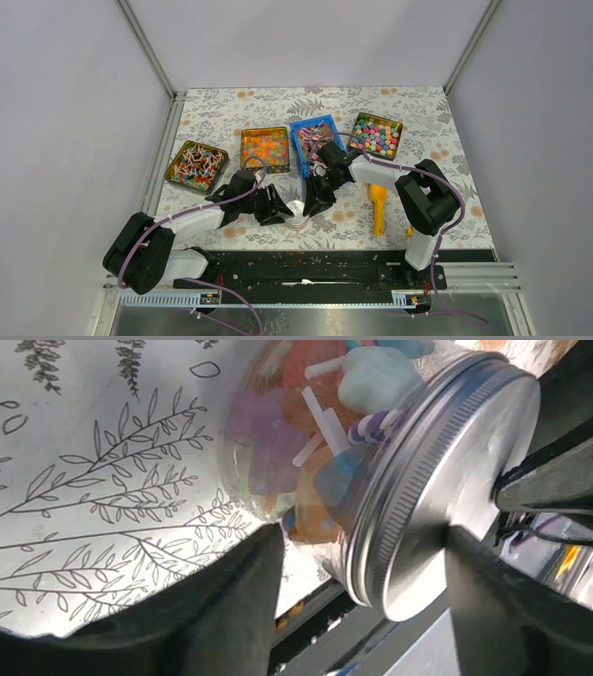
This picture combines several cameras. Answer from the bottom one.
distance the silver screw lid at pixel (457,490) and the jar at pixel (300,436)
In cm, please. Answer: 4.3 cm.
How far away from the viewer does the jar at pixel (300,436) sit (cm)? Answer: 13.0 cm.
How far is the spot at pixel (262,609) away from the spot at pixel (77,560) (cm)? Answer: 6.9 cm.
